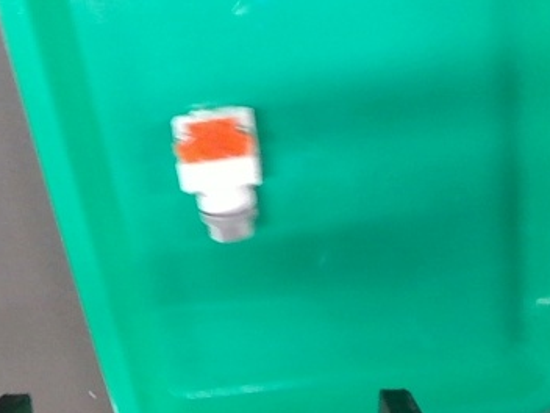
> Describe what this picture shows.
A small white object with an orange patch and a grey end lies in a green tray, with a grey surface visible at the left and dark gripper tips at the bottom edge.
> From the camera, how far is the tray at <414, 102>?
The camera is 30.7 centimeters from the tray at <414, 102>.
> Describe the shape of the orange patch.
It is roughly rectangular.
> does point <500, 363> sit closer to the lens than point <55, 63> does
no
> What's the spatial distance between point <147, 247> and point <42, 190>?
~6.5 centimeters
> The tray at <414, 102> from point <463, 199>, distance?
Roughly 5.9 centimeters.
